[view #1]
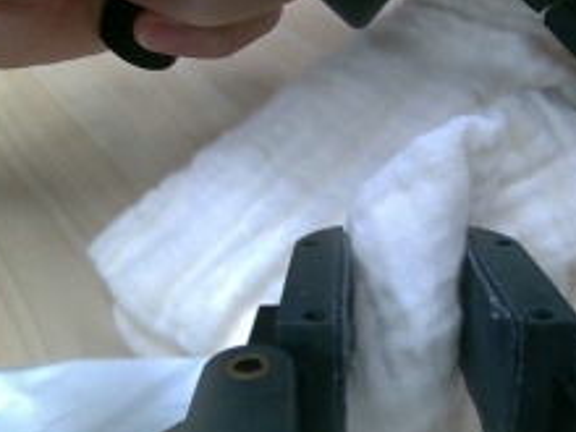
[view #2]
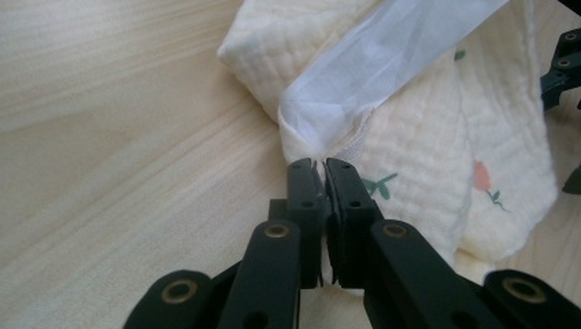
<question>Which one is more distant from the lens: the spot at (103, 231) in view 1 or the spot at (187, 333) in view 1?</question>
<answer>The spot at (103, 231) in view 1 lies farther out.</answer>
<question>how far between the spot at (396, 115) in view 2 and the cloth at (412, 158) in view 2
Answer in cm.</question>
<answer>Around 2.5 cm.</answer>
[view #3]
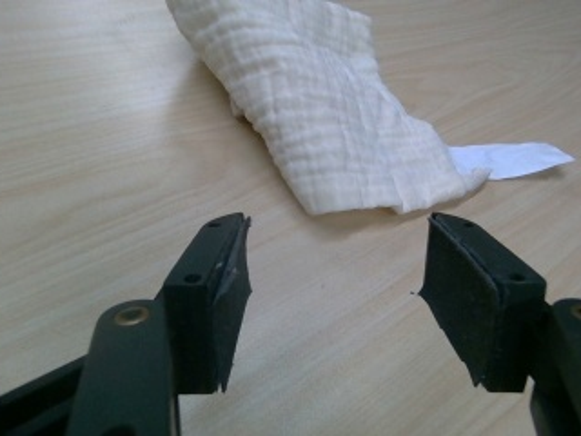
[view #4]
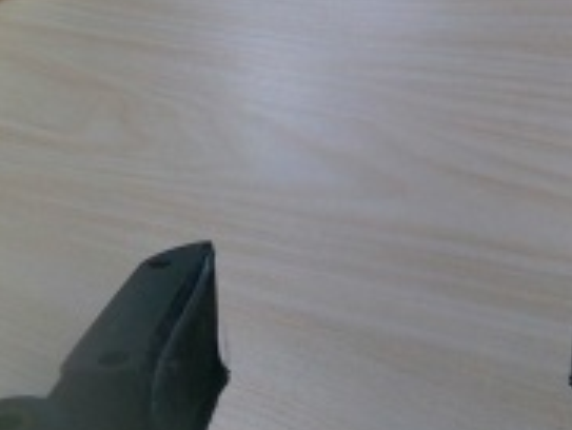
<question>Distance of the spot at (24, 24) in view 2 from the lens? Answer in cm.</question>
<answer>It's about 12.6 cm away.</answer>
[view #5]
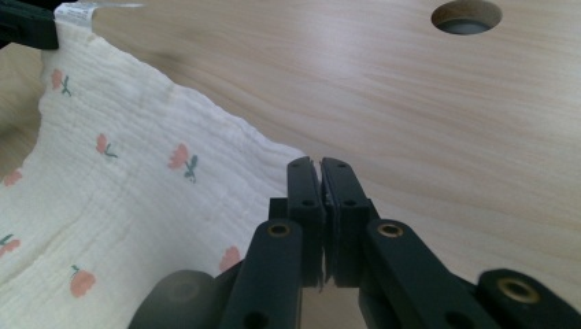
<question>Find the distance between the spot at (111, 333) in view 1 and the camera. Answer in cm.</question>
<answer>Close to 16.0 cm.</answer>
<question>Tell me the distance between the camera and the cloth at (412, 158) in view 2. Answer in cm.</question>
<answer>12.9 cm, roughly.</answer>
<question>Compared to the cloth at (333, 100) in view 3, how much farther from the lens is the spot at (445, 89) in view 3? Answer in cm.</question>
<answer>Something like 8.4 cm.</answer>
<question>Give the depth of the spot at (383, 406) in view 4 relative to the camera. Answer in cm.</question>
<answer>Roughly 15.3 cm from the viewpoint.</answer>
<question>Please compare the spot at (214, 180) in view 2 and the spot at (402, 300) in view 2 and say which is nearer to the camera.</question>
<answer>The spot at (402, 300) in view 2, by the look of it.</answer>
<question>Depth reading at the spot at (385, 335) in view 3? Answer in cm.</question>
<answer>16.1 cm or so.</answer>
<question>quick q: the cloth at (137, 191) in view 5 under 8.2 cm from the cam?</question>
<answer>no</answer>
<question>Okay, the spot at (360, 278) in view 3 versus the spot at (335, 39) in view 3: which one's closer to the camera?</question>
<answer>The nearer one is the spot at (360, 278) in view 3.</answer>
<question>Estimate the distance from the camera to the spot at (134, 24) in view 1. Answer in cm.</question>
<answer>It's 14.7 cm away.</answer>
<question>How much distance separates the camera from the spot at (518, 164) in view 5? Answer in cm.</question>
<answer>The camera is 15.4 cm from the spot at (518, 164) in view 5.</answer>
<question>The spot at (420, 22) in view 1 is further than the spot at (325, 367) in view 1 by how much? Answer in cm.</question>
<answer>Looks like 9.8 cm.</answer>
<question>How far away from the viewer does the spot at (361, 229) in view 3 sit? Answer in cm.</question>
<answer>Somewhere near 19.2 cm.</answer>
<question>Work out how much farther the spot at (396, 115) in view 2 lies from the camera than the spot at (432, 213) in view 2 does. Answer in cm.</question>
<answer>2.8 cm farther.</answer>
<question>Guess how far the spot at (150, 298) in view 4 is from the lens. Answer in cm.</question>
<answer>It's about 8.7 cm away.</answer>
